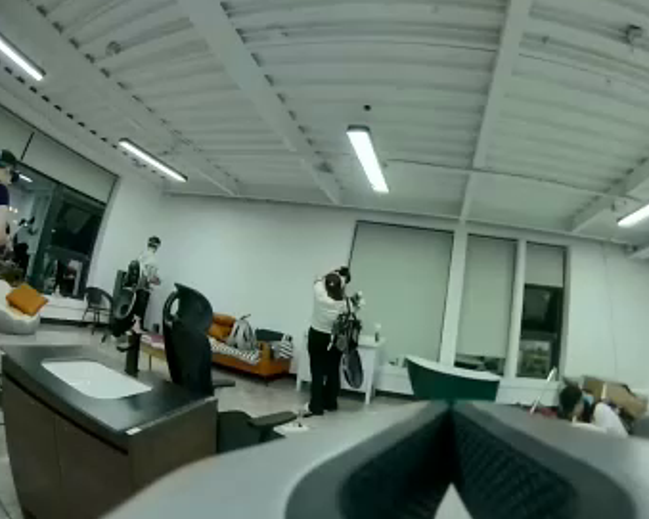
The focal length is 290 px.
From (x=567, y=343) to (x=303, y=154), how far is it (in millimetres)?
4186

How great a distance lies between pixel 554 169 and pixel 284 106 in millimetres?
2726

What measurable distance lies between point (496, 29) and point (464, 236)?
9.887 feet

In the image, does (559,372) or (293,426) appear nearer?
(293,426)

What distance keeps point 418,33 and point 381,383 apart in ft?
12.56

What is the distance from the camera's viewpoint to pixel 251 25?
5.797 ft

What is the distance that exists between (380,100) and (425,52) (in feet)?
2.12

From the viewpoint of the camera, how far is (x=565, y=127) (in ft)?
5.37

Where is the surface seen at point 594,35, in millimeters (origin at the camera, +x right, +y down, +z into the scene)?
(1359, -1329, 878)

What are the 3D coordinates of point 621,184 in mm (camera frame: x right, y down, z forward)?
(2938, -824, 1845)

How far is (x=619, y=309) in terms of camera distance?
2.66 metres

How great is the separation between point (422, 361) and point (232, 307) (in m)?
3.00

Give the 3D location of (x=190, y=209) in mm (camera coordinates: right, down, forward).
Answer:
(-2447, -869, 5420)

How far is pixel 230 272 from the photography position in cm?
485.4

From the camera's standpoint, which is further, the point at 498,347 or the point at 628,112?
the point at 498,347

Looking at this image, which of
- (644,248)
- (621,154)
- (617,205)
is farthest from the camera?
(644,248)

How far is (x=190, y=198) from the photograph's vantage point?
5.49 metres

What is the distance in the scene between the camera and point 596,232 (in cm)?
283.3

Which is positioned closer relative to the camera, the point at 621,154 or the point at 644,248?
the point at 621,154

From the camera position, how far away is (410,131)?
8.085 feet

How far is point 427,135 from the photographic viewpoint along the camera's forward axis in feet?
8.00

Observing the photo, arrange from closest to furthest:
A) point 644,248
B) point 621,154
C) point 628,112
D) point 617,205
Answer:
point 628,112 < point 621,154 < point 617,205 < point 644,248

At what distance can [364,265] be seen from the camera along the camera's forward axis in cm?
426.9
